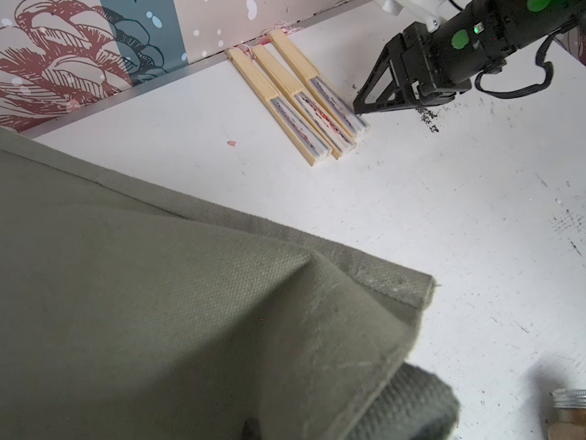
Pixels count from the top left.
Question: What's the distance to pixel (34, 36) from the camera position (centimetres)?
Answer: 37.0

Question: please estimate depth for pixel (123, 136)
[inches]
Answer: 16.4

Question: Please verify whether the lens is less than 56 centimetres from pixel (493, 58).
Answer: yes

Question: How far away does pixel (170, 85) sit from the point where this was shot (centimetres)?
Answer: 46.0

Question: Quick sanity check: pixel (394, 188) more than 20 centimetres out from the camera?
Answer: yes

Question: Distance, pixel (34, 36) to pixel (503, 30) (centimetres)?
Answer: 47.9

